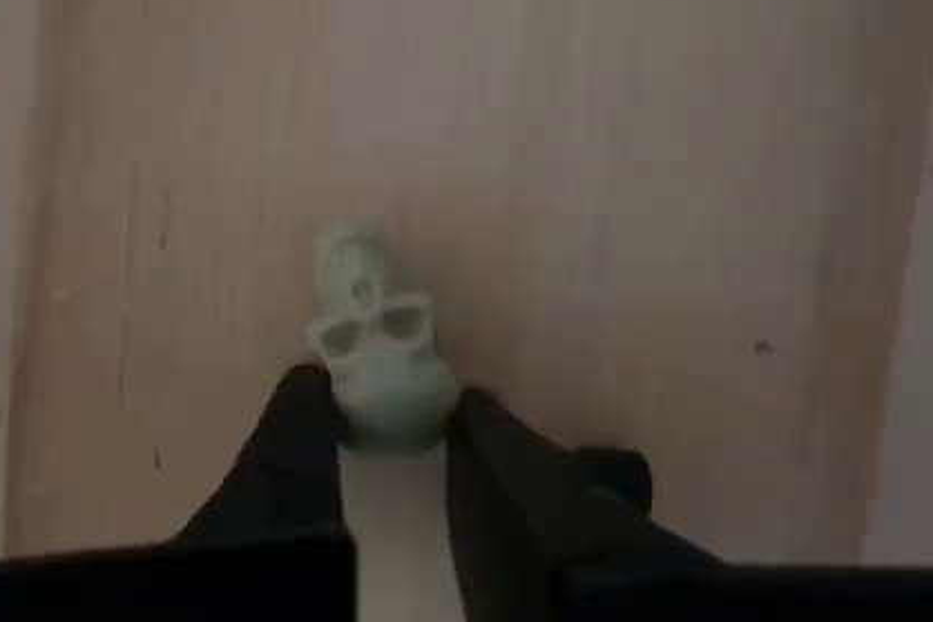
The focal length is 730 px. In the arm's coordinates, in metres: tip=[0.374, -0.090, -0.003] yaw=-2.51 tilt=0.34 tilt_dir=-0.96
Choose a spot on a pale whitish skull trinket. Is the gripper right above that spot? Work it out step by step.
Pale whitish skull trinket: at (373, 328)
Going straight down, the gripper lands at: (438, 426)
Gap right in the picture ≈ -0.010 m
Gap up in the picture ≈ 0.015 m
Picture right, in the arm's axes = (cos(yaw), sin(yaw)) = (cos(-2.51), sin(-2.51)) = (-0.807, -0.590)
Picture up, in the arm's axes = (-sin(yaw), cos(yaw)) = (0.590, -0.807)
Move = gap right × picture right + gap up × picture up = -0.010 × (-0.807, -0.590) + 0.015 × (0.590, -0.807) = (0.017, -0.006) m
New position = tip + move = (0.374, -0.090) + (0.017, -0.006) = (0.391, -0.096) m
Length of the move = √(0.017² + (-0.006)²) = 0.018 m
Lined up (within 0.02 m)? 0.018 < 0.02, so yes
